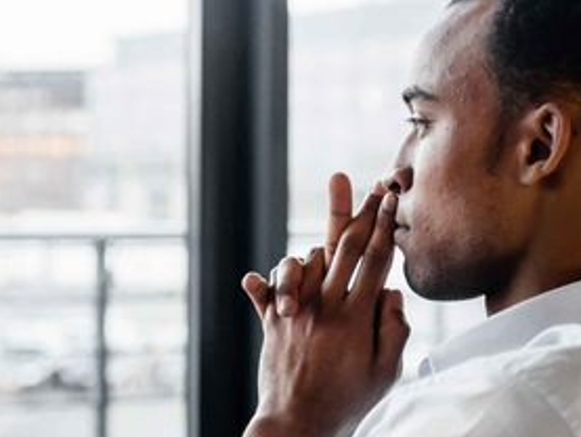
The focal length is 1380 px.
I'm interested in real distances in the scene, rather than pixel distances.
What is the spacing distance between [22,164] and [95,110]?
0.76 feet

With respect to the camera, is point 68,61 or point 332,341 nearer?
point 332,341

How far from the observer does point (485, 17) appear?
1186 mm

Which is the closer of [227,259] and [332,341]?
[332,341]

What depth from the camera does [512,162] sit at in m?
1.17

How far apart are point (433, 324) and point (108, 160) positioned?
925 mm

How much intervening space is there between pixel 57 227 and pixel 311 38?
1146 mm

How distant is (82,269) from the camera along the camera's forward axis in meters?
3.45

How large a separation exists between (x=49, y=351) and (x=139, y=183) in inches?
19.3

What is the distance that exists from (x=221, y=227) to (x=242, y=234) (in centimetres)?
4

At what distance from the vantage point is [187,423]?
2352 millimetres

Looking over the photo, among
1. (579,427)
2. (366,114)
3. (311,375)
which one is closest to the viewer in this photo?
(579,427)

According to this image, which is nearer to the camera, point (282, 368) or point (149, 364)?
point (282, 368)

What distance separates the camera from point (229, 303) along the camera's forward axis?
233cm

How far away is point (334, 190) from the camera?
52.1 inches

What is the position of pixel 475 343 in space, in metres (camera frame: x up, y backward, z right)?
(-0.11, -1.20, 0.16)

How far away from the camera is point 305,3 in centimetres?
244

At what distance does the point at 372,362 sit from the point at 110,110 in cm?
216

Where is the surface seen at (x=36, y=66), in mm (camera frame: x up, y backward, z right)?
(358, -3244, -597)

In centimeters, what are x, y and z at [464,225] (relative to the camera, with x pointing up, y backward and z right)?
(-1, -120, 15)

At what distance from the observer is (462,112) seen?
3.92ft

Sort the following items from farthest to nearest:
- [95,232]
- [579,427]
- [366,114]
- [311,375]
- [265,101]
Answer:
[95,232] > [366,114] > [265,101] > [311,375] > [579,427]

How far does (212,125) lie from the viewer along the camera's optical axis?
7.56ft
